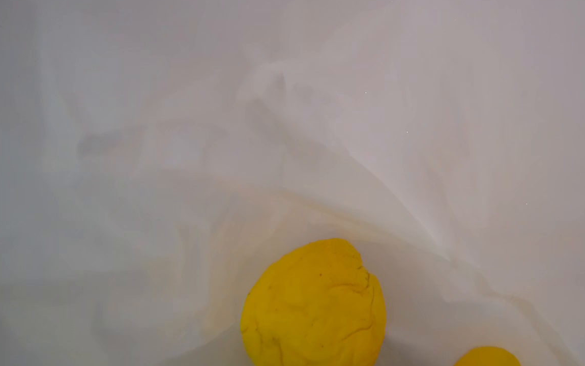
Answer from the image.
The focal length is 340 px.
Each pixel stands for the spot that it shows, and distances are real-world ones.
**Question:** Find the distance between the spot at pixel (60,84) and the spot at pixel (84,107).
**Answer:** Approx. 33 millimeters.

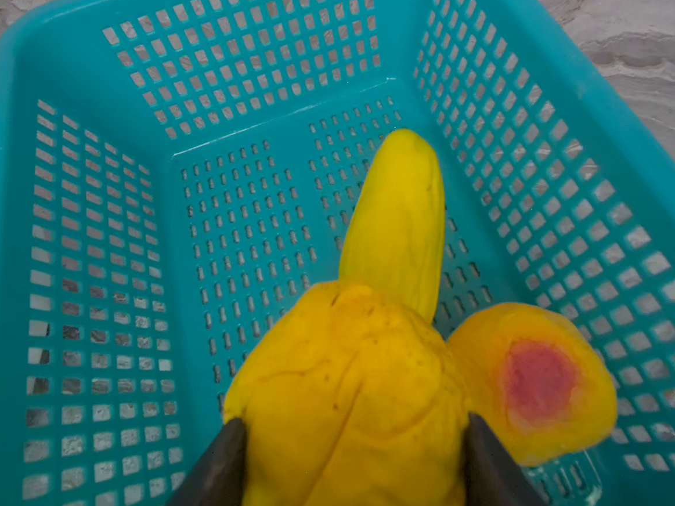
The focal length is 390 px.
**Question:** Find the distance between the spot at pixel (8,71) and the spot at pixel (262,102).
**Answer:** Approx. 151 millimeters.

